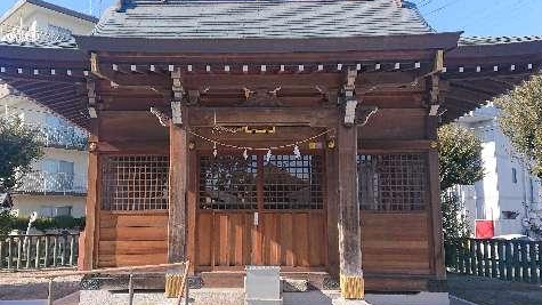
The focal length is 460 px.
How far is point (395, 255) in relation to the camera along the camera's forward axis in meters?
8.07

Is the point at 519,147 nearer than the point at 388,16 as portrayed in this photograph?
No

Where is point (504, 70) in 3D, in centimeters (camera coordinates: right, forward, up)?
(362, 744, 127)

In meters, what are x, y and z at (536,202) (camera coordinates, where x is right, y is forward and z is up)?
(16.31, 29.50, -3.10)

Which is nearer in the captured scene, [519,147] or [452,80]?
[452,80]

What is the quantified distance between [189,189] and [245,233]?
1242mm

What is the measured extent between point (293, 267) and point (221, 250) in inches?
49.9

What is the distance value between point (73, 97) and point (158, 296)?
3990 millimetres

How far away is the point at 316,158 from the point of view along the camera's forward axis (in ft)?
27.1

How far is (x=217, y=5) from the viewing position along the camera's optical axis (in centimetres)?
977

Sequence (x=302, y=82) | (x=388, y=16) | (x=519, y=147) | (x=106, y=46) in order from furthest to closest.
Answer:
(x=519, y=147)
(x=388, y=16)
(x=302, y=82)
(x=106, y=46)

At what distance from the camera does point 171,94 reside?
23.3 feet

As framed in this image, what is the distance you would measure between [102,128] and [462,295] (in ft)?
27.4

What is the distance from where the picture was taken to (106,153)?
25.7ft

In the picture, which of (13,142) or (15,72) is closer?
(15,72)

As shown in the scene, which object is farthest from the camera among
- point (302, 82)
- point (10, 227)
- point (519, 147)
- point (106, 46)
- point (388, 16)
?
point (10, 227)

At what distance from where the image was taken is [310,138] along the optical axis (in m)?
7.86

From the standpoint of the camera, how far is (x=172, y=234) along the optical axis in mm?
6745

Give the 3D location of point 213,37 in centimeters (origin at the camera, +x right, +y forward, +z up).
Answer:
(-88, 704, 177)

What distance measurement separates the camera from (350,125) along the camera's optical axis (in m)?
7.23

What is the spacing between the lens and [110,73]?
6.74m

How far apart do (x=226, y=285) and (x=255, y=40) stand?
13.1 ft

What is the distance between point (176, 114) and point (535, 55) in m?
5.41
